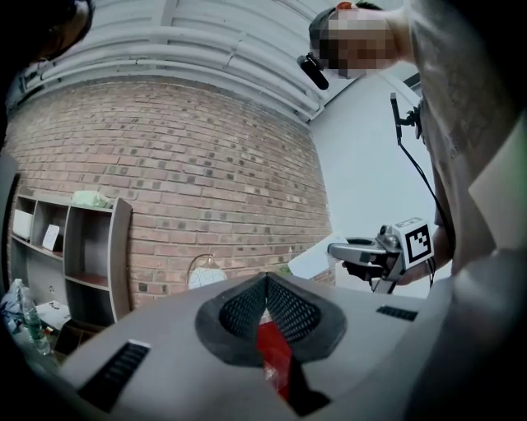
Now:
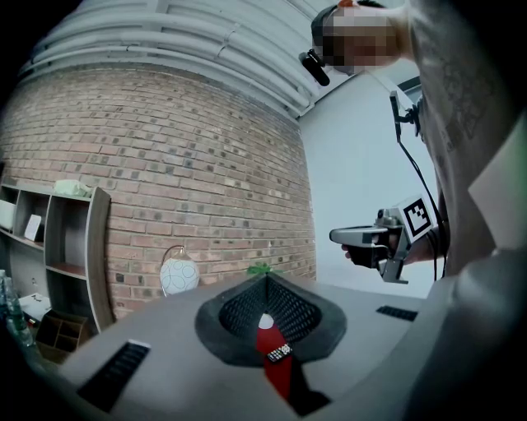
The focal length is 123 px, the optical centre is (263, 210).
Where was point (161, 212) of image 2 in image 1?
[185, 221]
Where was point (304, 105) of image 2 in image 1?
[314, 109]
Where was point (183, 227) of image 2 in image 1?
[207, 235]
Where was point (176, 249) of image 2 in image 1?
[204, 258]
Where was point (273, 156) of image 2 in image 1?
[289, 162]
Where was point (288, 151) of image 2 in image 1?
[302, 156]
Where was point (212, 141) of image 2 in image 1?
[230, 149]
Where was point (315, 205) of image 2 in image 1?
[332, 208]
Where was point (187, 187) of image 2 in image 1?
[209, 195]
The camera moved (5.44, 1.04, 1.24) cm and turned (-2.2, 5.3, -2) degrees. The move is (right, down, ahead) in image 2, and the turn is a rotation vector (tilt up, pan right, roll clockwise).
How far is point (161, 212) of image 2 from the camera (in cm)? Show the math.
Match in image 1: (185, 221)
Lens distortion: too large to triangulate
Estimated depth ≈ 48.2 cm
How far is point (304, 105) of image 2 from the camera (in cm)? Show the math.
Match in image 1: (314, 109)
Lens distortion: too large to triangulate
Estimated depth ≈ 106.9 cm
